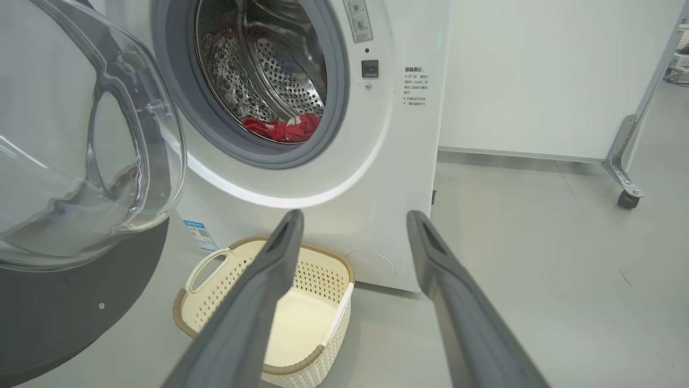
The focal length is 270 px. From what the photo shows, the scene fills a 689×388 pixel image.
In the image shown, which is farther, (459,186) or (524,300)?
(459,186)

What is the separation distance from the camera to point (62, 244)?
0.736 ft

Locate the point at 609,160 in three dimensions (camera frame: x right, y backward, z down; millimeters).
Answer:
(838, -800, -163)

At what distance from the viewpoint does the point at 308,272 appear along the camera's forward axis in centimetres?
56.0

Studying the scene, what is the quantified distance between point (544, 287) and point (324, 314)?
48.3 cm

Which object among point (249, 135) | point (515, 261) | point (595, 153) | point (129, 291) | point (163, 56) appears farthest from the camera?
point (595, 153)

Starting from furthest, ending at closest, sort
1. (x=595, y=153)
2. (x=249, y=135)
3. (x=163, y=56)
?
(x=595, y=153), (x=249, y=135), (x=163, y=56)

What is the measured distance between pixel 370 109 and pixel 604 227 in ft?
2.52

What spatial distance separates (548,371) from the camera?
432 mm

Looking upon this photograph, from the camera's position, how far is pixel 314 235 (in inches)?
20.59

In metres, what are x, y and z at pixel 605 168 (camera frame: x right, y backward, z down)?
(0.844, -0.819, -0.141)

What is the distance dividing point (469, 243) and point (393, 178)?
0.41 meters

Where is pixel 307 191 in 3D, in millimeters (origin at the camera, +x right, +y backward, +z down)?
(-64, -480, -39)

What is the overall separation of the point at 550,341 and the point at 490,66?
72.2 centimetres

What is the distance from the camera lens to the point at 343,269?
49.2 cm

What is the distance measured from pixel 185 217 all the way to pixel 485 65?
2.977ft

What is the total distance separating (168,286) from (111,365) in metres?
0.19

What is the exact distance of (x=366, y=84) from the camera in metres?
0.34

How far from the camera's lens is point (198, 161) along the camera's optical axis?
51.4cm

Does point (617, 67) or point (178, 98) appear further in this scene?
point (617, 67)

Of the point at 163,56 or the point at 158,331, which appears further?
the point at 158,331

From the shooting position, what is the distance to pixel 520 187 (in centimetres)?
86.5

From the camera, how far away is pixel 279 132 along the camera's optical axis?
0.51m
